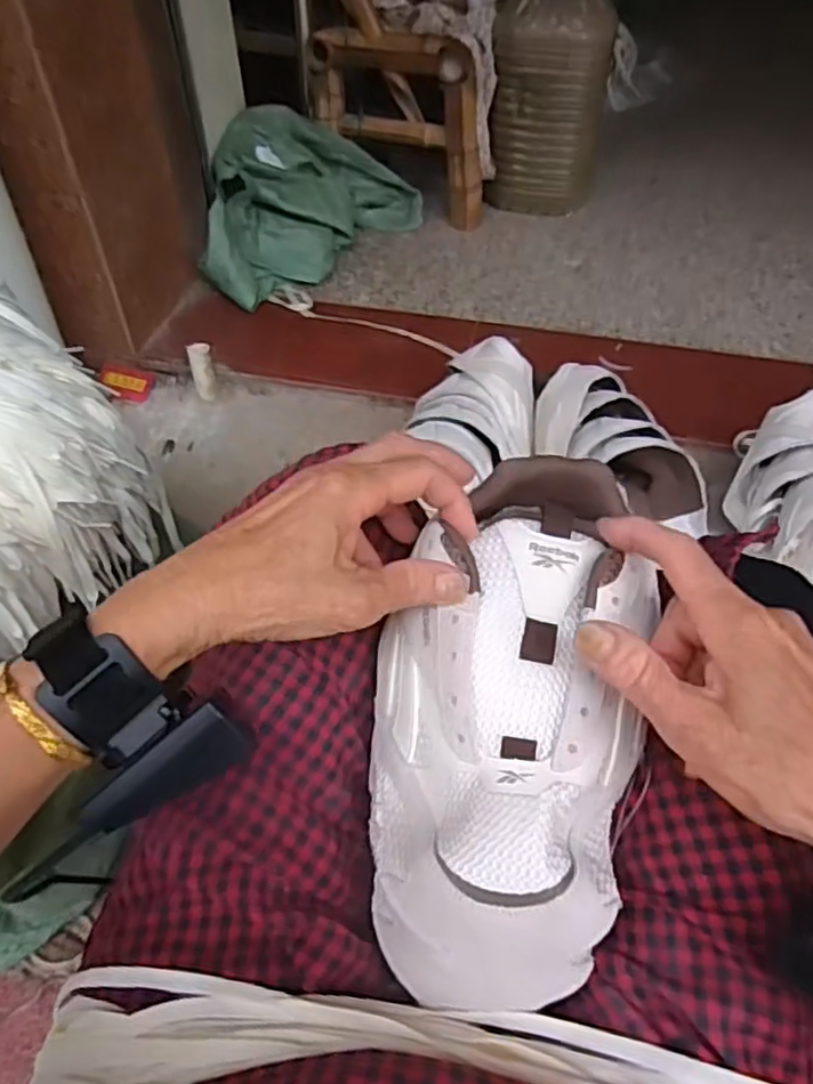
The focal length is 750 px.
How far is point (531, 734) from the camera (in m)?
0.329
